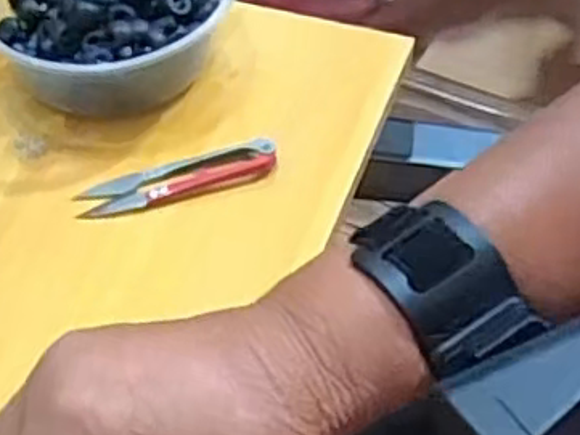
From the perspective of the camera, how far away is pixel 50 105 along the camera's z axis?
0.517 m

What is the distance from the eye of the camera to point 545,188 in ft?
1.011

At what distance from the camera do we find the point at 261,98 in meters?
0.515

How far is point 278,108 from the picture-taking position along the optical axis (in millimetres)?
512

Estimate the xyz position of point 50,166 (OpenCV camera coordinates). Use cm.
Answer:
(-12.6, -2.7, 48.2)

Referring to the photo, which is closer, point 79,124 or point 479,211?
point 479,211

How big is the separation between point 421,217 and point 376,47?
25.3cm

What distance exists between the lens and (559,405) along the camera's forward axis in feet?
0.886

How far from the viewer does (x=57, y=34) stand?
481 millimetres

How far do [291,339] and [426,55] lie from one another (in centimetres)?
103.1

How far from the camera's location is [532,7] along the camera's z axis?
1.262 meters

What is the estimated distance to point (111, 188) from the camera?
469 mm

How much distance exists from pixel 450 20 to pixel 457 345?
996 millimetres

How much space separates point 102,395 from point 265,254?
0.702 ft

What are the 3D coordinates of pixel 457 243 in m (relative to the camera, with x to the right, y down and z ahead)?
(0.050, 0.008, 0.297)

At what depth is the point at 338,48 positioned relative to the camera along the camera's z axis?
1.787ft

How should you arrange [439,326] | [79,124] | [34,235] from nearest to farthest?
[439,326] → [34,235] → [79,124]

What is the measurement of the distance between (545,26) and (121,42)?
944 mm

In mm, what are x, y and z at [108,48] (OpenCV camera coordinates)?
(-91, -85, 462)

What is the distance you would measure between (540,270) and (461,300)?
2.9 cm

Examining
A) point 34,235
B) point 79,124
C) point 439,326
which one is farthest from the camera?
point 79,124

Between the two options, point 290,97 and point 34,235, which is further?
point 290,97
